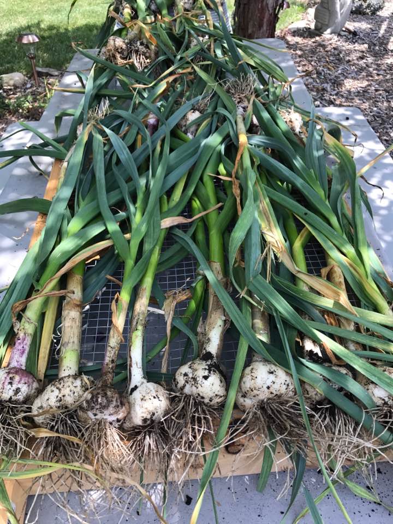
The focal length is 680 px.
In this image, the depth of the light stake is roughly 12.5 feet.
